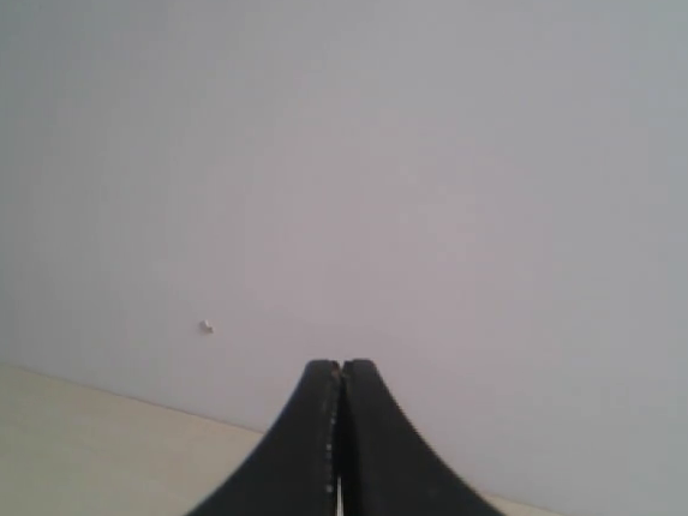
Prompt: how far away is pixel column 137, row 383 from the camera in this shot
Response: Maybe 746 mm.

Prompt: Does the camera see pixel column 11, row 275 at a greater distance than pixel column 55, row 72?
Response: yep

Prompt: Could you estimate how far pixel column 232, row 148 is from the camera?
Response: Looks like 581 mm.

Prompt: Tell me the distance from the camera to pixel column 23, row 460.
Response: About 637 mm from the camera.

Prompt: Range to pixel column 58, row 369?
Response: 790 mm or so.

Prompt: What distance separates pixel column 9, row 220 from the camera?
Response: 732 mm.

